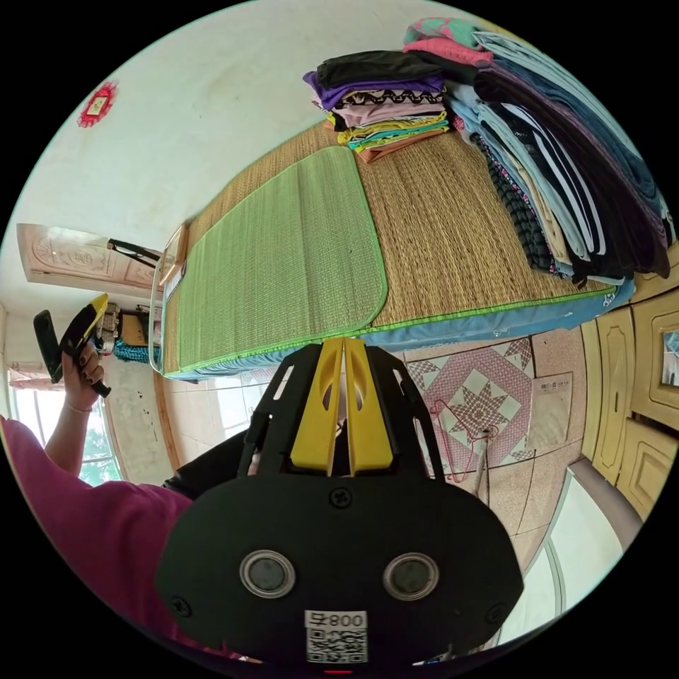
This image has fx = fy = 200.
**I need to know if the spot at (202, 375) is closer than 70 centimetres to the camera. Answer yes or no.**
No

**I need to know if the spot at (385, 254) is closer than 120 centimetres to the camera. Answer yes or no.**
Yes

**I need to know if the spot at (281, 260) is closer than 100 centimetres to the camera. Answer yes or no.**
Yes

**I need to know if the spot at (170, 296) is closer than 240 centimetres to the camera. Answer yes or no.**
Yes

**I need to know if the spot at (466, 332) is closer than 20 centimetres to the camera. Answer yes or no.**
No

